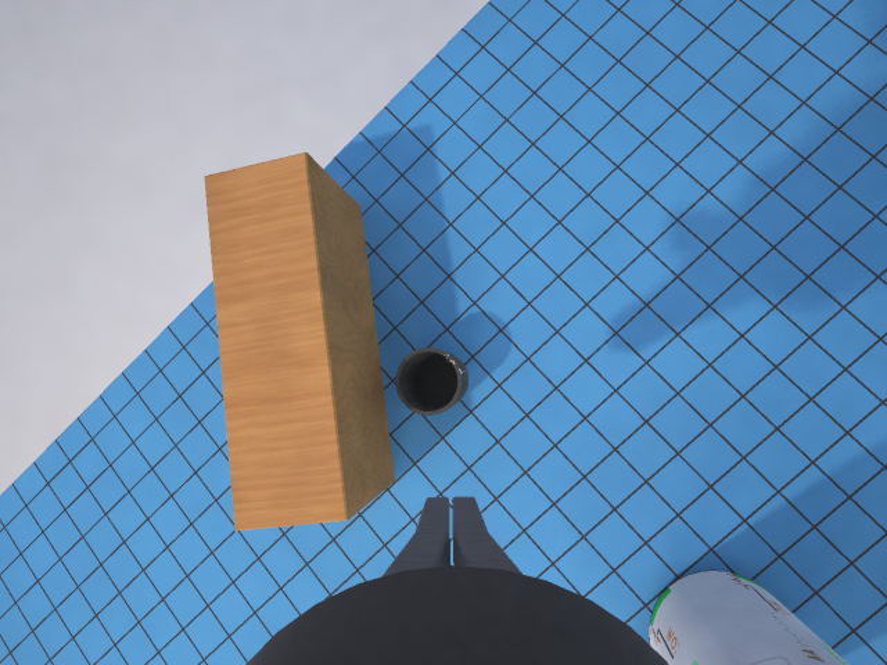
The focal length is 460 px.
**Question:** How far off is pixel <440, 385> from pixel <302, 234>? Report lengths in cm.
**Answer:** 10.7

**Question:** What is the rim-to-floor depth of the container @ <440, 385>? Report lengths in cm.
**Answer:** 3.0

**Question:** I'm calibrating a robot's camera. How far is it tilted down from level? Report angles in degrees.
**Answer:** 79

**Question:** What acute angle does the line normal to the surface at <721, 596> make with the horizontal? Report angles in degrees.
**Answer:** 0

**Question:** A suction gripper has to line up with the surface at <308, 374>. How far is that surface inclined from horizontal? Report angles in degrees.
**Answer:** 0

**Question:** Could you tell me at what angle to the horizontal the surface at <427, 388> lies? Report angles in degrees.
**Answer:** 1

